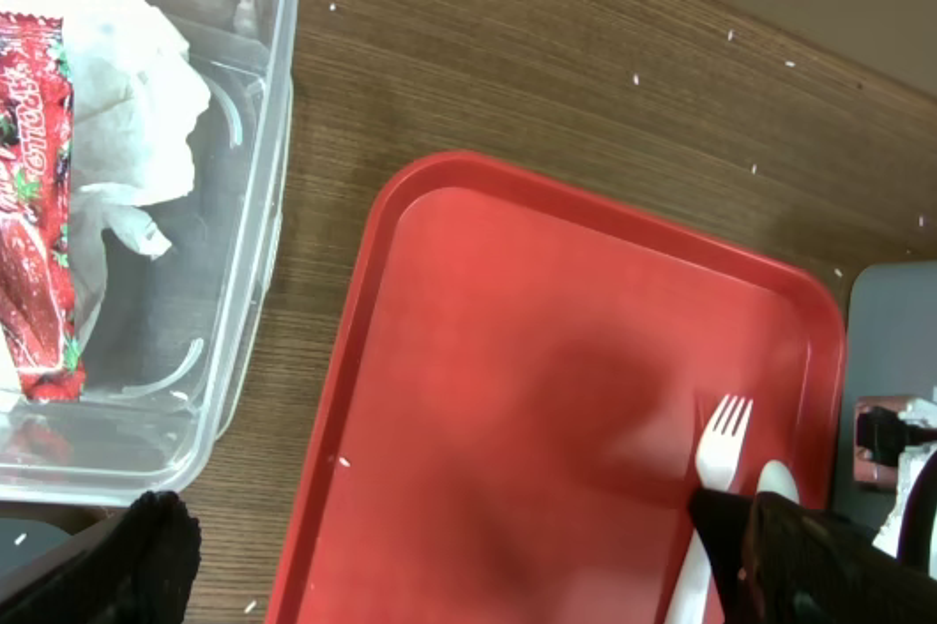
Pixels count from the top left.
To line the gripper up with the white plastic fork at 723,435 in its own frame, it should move 5.8 inches right and 5.2 inches down.
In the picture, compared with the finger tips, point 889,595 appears lower.
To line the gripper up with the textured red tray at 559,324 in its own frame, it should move 1.9 inches right and 2.6 inches down.
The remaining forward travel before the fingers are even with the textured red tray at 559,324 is 8.1 inches.
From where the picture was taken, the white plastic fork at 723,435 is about 13.0 inches away.
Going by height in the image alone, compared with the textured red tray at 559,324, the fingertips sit lower.
